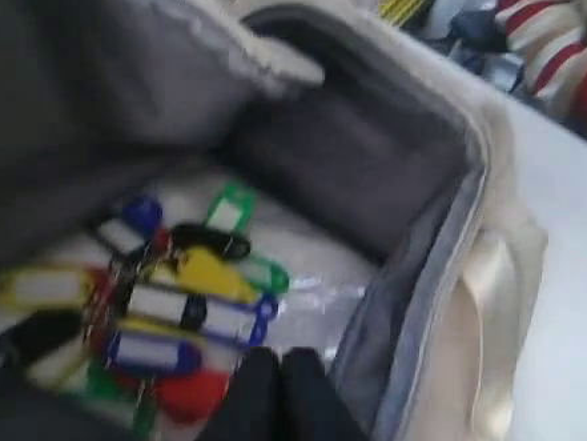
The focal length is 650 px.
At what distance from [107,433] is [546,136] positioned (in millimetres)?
629

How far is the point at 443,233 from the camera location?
30.3 cm

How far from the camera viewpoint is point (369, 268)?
0.39 metres

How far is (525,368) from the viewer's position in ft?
1.56

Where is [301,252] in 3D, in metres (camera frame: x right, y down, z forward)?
(0.005, 0.019, 0.382)

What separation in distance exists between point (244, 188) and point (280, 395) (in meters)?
0.31

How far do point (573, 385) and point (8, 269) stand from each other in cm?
38.4

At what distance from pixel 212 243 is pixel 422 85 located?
135 mm

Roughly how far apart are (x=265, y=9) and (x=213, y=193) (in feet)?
0.37

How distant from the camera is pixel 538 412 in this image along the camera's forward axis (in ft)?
1.48

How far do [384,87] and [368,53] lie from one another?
0.02m

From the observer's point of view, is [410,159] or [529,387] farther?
[529,387]

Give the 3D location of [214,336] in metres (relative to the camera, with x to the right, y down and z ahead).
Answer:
(-0.039, 0.057, 0.322)

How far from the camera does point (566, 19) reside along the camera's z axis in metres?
0.91

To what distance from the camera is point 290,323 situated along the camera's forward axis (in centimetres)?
34.6

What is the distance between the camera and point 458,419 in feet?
1.12

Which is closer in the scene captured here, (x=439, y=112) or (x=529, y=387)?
(x=439, y=112)

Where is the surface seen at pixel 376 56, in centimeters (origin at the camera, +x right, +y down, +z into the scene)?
(4.1, -8.2, 33.2)

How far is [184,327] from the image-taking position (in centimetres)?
31.8

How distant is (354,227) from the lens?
0.38 meters
